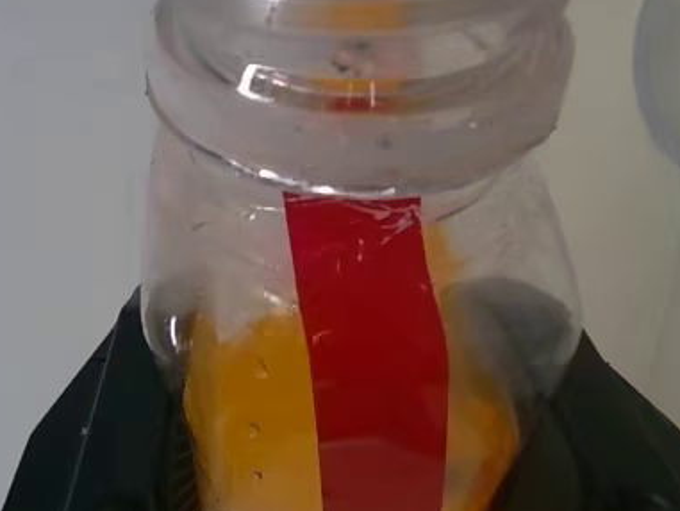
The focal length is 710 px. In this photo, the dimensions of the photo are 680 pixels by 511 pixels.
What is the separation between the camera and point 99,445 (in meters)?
0.060

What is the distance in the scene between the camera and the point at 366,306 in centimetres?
6.4

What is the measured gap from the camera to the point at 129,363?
69 mm

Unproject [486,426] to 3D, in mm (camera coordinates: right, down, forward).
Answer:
(13, 15, 66)

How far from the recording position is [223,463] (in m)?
0.066

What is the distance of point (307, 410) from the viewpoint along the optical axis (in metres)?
0.062

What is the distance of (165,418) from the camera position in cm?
6.3

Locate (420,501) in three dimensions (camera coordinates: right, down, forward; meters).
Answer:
(0.007, 0.023, 0.067)

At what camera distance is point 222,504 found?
0.230 feet

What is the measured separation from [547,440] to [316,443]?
2.3 centimetres

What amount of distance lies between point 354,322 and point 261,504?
0.067 ft

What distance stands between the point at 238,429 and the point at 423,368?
18 millimetres

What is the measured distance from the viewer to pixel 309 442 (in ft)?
0.203
